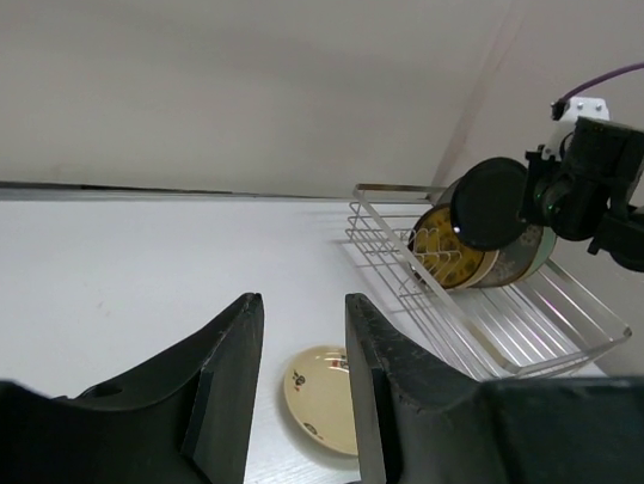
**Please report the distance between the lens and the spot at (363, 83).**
Maybe 87.0 centimeters.

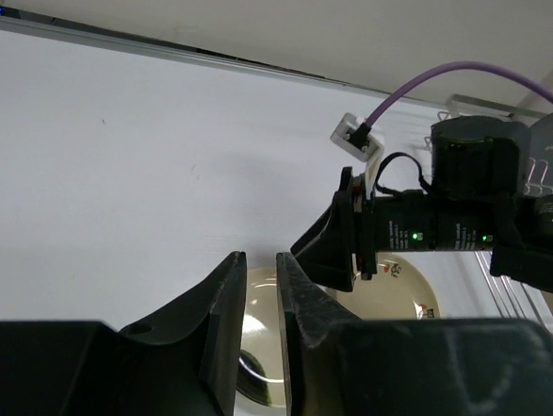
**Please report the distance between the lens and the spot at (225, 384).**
Maybe 9.6 centimeters.

